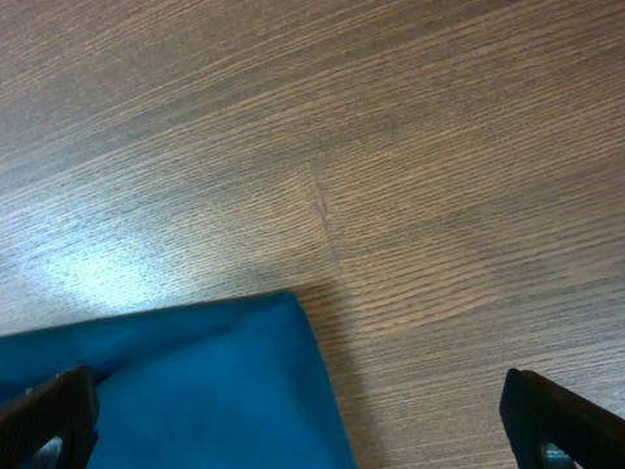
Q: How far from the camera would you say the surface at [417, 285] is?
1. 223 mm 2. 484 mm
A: 1. 223 mm
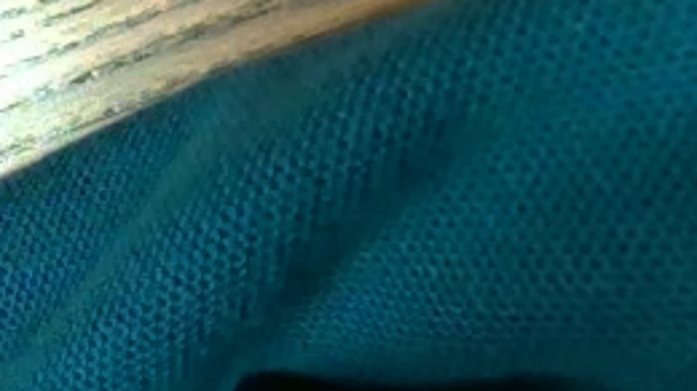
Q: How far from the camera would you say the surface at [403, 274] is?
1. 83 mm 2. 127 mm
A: 1. 83 mm
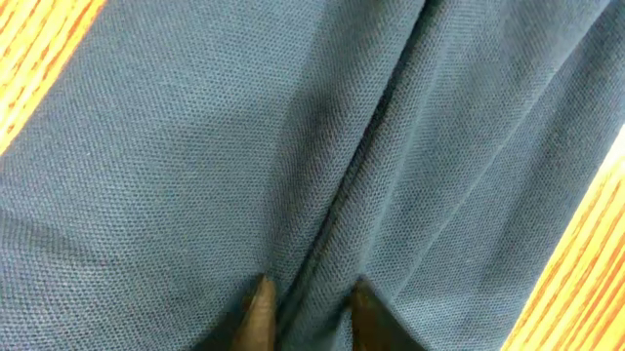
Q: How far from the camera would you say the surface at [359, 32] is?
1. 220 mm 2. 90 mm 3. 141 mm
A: 2. 90 mm
